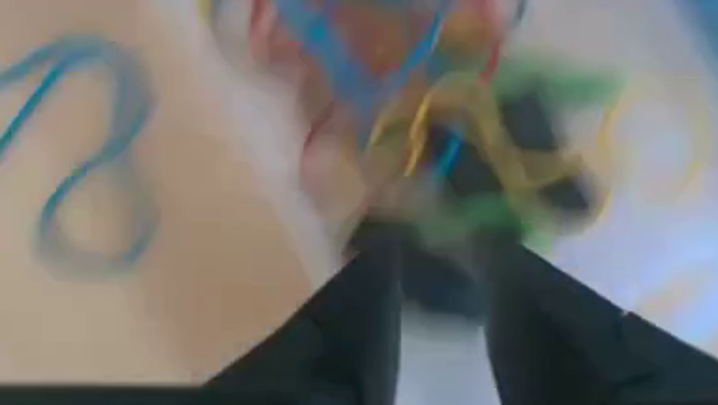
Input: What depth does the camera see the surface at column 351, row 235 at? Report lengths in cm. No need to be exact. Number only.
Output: 21
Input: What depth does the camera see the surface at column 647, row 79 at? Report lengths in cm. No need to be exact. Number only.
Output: 23
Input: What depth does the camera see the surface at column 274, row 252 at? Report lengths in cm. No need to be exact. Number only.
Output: 21
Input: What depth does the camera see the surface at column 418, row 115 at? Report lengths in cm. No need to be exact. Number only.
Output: 20
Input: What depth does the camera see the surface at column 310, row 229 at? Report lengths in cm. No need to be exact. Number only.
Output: 21
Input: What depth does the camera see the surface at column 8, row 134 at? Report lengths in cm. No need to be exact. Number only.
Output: 20
